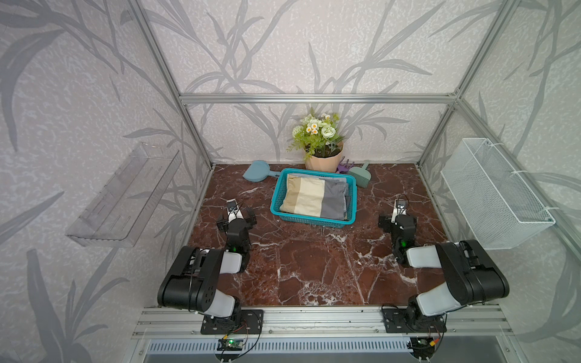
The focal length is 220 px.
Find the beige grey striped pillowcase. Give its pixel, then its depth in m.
(321, 197), 1.008 m
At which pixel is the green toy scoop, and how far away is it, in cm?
(362, 176), 116.7 cm
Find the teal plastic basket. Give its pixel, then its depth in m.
(300, 196), 0.997 m
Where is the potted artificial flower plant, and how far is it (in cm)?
(317, 136), 91.2 cm
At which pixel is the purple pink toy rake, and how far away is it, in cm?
(342, 168), 121.2 cm
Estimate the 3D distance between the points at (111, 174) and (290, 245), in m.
0.647
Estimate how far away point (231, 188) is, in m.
1.133
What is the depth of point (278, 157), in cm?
125.4
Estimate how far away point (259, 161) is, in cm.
126.2
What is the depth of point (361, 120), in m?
1.081
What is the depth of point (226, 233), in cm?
83.3
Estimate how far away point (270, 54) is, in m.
0.851
